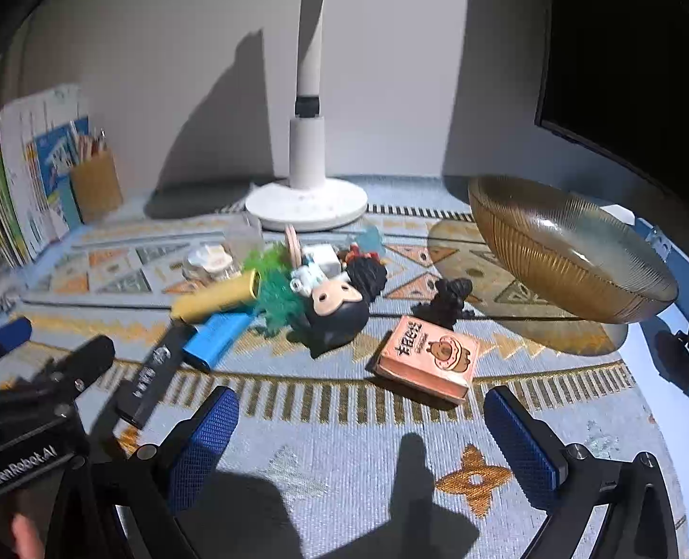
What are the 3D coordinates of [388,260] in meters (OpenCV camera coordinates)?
(0.043, -0.018, 0.281)

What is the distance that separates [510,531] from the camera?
88mm

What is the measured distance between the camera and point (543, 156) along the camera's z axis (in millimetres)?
396

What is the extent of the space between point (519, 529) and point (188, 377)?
0.22m

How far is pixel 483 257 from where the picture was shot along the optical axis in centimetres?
29.8

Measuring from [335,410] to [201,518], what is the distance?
10.0 centimetres

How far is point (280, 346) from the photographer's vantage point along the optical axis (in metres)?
0.19

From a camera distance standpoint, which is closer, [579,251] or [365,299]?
[365,299]

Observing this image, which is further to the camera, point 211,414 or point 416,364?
point 416,364

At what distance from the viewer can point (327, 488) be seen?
0.12 m

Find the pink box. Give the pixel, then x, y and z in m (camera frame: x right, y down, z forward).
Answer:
(425, 356), at (0.047, 0.045, 0.164)

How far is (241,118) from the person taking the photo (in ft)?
1.29

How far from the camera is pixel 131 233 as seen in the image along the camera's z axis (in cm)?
33.9

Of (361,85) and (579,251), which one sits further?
(361,85)

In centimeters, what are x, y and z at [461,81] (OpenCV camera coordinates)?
(17.1, -30.6, 34.6)

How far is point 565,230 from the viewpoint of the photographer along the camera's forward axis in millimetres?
305

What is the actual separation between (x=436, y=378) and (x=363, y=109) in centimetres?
39.0

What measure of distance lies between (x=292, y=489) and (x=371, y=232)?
0.757 ft
